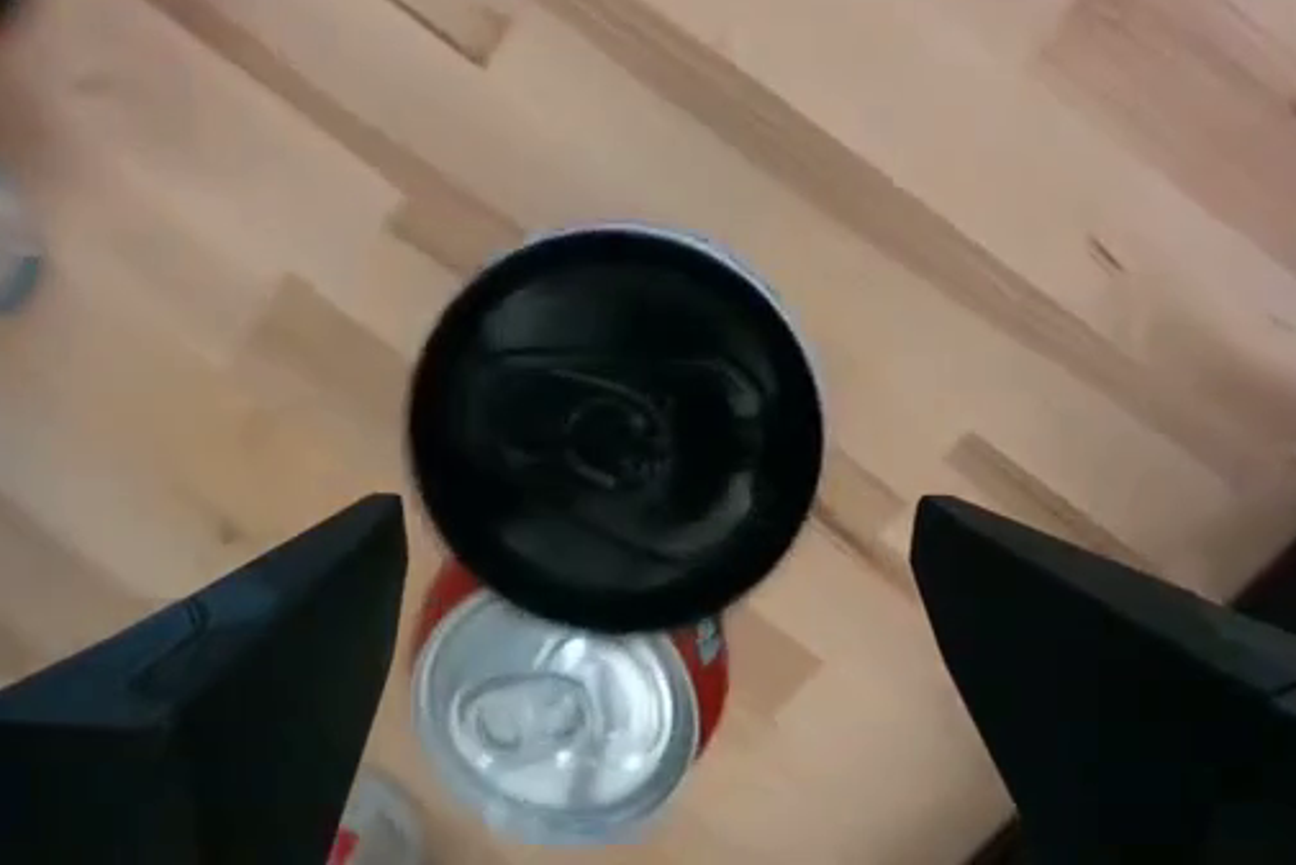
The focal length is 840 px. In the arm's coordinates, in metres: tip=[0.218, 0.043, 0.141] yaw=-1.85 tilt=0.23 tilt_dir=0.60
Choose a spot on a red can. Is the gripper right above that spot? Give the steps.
Red can: pixel (568, 696)
Going straight down, the gripper lands at: (727, 354)
Offset right in the picture ≈ -0.023 m
Offset up in the picture ≈ -0.044 m
Picture right, in the arm's axes = (cos(yaw), sin(yaw)) = (cos(-1.85), sin(-1.85)) = (-0.276, -0.961)
Picture up, in the arm's axes = (-sin(yaw), cos(yaw)) = (0.961, -0.276)
Move = offset right × picture right + offset up × picture up = -0.023 × (-0.276, -0.961) + (-0.044) × (0.961, -0.276) = (-0.036, 0.034) m
Target = tip + move = (0.218, 0.043) + (-0.036, 0.034) = (0.182, 0.077) m
Distance to move = √((-0.036)² + 0.034²) = 0.050 m
Lined up (within 0.02 m)? 0.050 ≥ 0.02, so no
